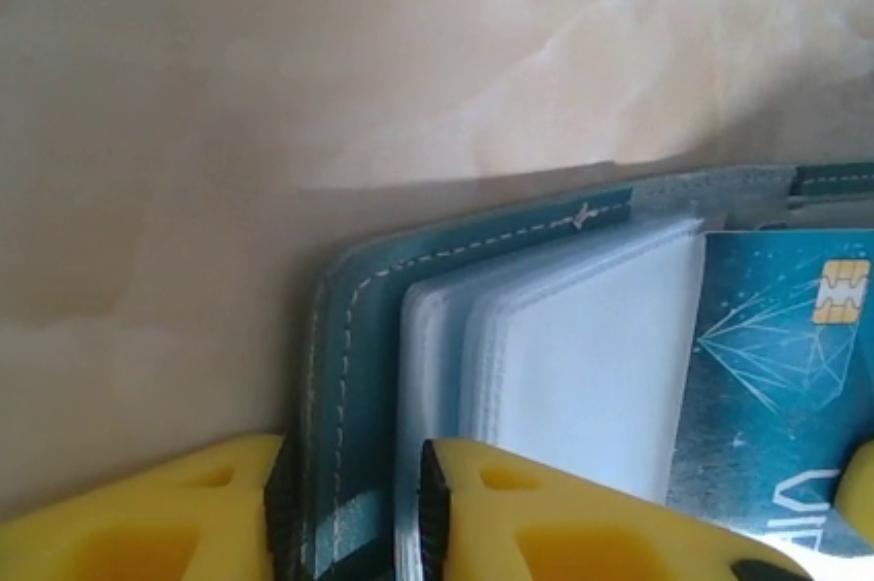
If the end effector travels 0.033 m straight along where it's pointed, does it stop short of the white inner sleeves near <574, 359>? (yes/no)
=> No.
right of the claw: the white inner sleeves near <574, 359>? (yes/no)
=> Yes.
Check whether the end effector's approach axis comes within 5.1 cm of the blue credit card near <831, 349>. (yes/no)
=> No.
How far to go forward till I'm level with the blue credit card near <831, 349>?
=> 4 cm.
